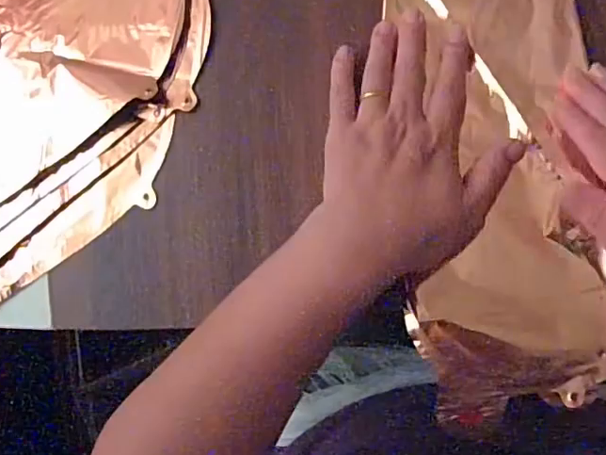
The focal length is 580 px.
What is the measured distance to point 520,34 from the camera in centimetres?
33.3

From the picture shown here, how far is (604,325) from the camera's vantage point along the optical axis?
1.006ft

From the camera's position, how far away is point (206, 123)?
37.4 cm

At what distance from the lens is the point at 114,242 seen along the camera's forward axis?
37.8cm

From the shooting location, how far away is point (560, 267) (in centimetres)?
31.8

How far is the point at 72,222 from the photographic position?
1.262 ft

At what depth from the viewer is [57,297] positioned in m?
0.383
